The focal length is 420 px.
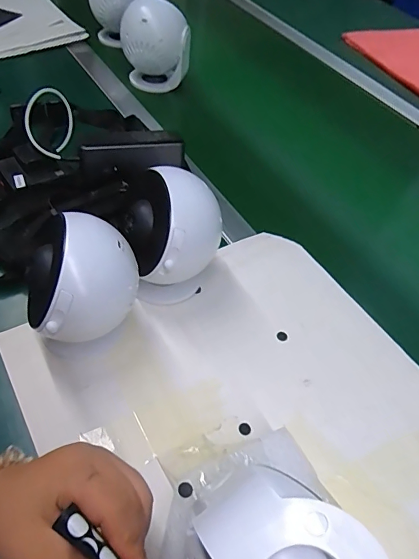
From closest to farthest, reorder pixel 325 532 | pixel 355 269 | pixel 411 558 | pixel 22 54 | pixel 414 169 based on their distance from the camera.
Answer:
pixel 325 532
pixel 411 558
pixel 22 54
pixel 414 169
pixel 355 269

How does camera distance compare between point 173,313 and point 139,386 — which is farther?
point 173,313

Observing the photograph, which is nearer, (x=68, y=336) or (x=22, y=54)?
(x=68, y=336)

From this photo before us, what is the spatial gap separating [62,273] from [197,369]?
0.525 ft

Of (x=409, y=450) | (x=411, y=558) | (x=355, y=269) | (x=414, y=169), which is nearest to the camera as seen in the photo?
(x=411, y=558)

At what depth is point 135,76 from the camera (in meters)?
0.744

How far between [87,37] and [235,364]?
73.8cm

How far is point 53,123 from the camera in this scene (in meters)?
0.625

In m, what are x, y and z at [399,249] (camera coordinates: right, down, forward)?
(0.585, -0.086, 1.371)

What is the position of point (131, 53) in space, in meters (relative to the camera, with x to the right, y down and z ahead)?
(-0.125, -0.352, 0.678)

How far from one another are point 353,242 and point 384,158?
27.2cm

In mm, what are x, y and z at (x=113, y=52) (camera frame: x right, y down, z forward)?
(-191, -440, 837)

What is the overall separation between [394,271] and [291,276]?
1053 millimetres

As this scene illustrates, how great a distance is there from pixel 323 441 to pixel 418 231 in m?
1.137

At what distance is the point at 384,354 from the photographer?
424 millimetres

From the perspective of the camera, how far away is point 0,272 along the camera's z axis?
1.401ft

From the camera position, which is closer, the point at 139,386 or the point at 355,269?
the point at 139,386

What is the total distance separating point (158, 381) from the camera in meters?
0.376

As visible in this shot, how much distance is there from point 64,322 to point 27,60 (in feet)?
2.139

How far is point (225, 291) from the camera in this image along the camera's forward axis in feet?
1.494

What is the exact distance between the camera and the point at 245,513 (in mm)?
200

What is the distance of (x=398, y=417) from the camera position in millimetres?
382

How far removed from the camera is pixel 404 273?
137.4cm
